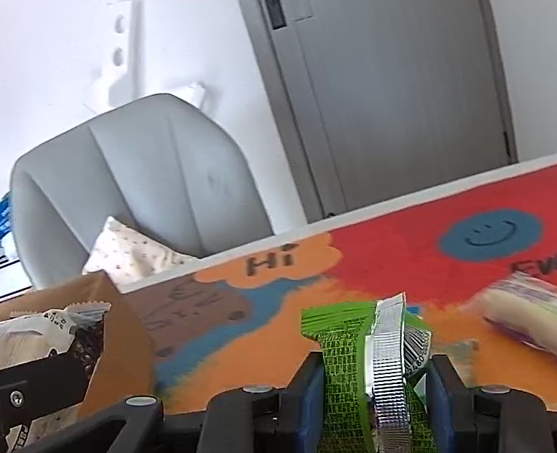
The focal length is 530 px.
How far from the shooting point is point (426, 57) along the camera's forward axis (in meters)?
1.846

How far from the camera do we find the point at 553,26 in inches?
50.91

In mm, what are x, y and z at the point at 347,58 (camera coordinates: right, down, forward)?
(236, -606, 1859)

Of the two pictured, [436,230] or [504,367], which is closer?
[504,367]

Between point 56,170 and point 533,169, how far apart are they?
0.814 metres

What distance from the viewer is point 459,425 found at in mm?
89

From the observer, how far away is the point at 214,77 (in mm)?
1894

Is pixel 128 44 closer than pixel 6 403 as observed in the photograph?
No

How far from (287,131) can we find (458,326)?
1665 mm

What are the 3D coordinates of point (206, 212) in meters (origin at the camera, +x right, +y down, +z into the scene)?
(-0.140, -0.026, 1.035)

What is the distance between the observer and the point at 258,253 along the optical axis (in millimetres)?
574

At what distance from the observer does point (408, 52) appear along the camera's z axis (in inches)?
72.56

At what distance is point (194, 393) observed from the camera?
15.34 inches

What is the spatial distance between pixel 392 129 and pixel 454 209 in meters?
1.507

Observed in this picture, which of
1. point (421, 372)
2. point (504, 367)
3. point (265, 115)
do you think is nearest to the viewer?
point (421, 372)

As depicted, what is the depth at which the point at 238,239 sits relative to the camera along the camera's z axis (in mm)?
1029

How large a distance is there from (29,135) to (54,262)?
1326 mm

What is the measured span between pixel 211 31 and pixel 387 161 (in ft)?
2.700

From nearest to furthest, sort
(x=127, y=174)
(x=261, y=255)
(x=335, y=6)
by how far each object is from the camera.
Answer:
(x=261, y=255)
(x=127, y=174)
(x=335, y=6)

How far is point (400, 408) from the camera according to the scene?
0.116 meters

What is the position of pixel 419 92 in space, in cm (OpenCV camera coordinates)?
(51.2, -50.3, 190.1)

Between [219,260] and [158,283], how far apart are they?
0.246 ft

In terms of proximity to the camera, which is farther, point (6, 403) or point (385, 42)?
point (385, 42)
